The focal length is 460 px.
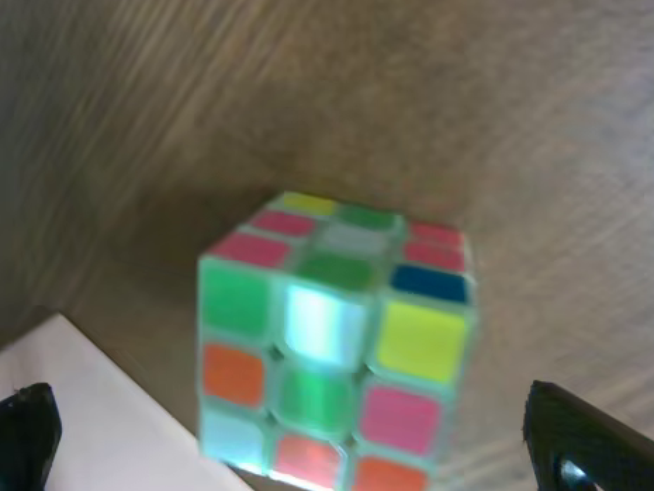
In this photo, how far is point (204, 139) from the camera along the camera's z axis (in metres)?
0.14

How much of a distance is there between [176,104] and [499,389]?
0.14 meters

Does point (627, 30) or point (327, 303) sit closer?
point (327, 303)

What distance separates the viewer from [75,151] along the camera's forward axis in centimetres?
15.4

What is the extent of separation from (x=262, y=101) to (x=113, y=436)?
0.14 metres

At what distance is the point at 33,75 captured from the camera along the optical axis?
14.6 cm

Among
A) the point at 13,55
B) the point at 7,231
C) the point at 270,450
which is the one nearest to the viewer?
the point at 270,450

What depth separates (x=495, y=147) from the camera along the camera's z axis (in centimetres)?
12.9

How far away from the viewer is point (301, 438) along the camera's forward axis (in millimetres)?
106

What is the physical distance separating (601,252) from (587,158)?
2.7 cm

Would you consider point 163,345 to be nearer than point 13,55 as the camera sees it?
No

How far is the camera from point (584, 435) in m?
0.08

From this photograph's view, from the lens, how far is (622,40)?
0.12 metres

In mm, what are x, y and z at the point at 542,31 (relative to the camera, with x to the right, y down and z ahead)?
(52, -53, 117)

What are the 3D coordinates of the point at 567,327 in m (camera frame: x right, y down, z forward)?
(0.071, 0.024, 0.143)

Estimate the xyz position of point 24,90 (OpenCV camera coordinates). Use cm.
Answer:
(-10.6, -5.5, 14.9)

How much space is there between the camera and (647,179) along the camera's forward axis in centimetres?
12.5

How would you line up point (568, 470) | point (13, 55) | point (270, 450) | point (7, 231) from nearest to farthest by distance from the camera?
point (568, 470) → point (270, 450) → point (13, 55) → point (7, 231)

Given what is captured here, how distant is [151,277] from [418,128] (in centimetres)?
10.8

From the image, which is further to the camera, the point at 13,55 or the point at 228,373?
the point at 13,55

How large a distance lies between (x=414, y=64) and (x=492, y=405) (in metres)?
0.11

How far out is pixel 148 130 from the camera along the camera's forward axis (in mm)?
145

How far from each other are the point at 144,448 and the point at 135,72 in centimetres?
14.0
